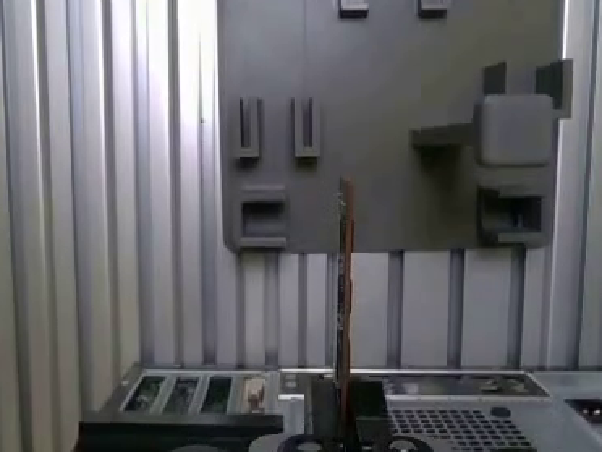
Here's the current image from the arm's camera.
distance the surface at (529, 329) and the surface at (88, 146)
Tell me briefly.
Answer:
Approximately 11.9 in.
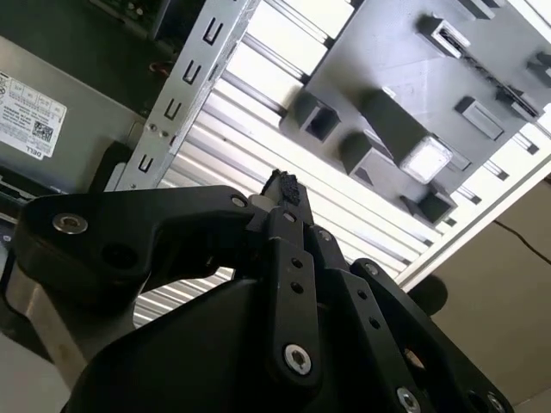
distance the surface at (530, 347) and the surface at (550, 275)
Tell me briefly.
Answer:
Approximately 22.6 in.
